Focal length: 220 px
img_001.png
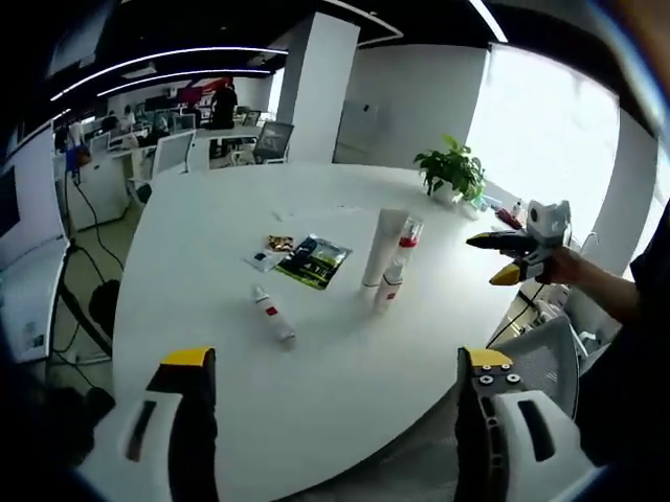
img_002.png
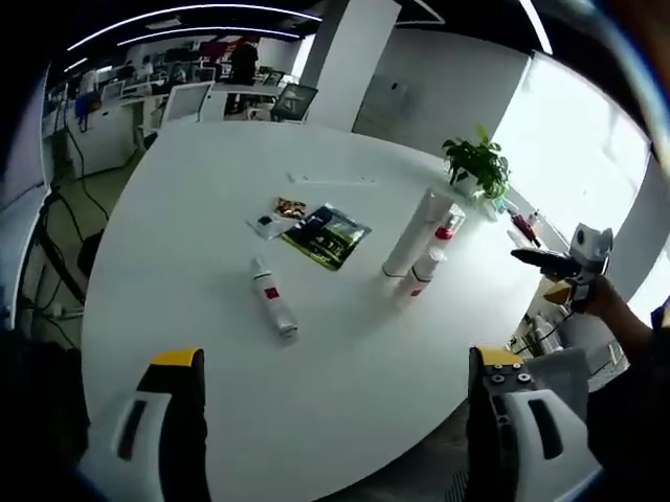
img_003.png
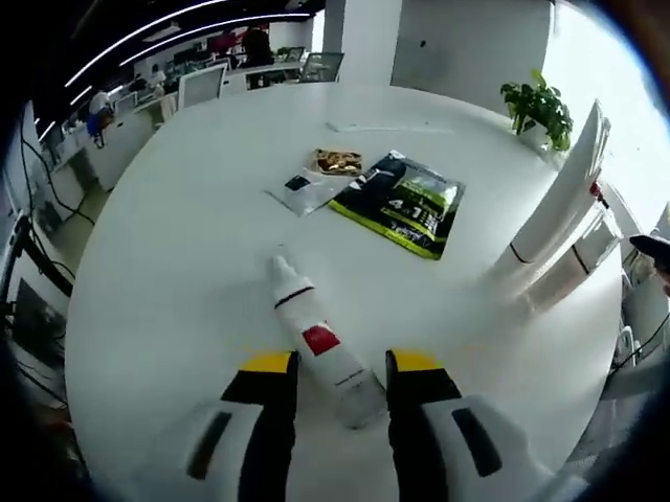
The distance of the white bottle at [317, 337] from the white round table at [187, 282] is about 4.9 inches.
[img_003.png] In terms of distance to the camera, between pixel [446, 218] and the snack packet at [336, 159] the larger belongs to the snack packet at [336, 159].
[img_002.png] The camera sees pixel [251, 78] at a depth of 86.1 inches.
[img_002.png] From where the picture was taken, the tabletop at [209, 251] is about 12.1 inches away.
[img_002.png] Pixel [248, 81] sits 85.0 inches from the camera.
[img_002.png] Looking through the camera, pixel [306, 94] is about 67.4 inches away.
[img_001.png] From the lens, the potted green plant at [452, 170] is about 37.0 inches away.
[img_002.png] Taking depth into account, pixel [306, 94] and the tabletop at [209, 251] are 80.9 inches apart.
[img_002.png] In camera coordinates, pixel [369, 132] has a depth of 127.8 inches.
